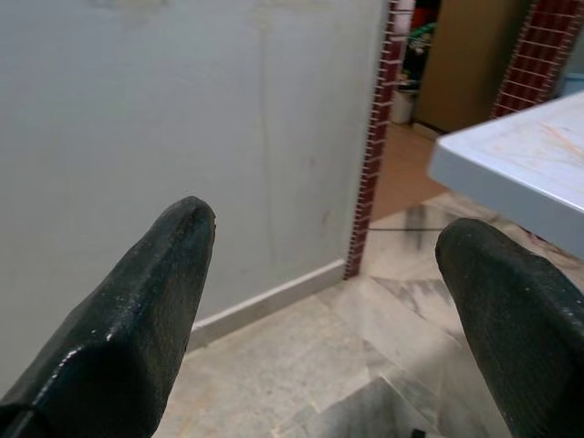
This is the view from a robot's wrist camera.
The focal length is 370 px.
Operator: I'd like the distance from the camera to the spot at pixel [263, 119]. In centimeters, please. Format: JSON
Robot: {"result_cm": 77.6}
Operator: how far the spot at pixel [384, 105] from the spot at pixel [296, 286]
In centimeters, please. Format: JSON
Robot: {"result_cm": 55.4}
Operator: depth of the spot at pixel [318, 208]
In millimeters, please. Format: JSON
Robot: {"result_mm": 983}
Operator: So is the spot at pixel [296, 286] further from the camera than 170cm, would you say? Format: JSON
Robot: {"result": false}
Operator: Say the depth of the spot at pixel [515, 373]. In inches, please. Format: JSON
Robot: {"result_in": 2.7}
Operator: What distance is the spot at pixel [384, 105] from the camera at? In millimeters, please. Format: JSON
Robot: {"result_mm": 902}
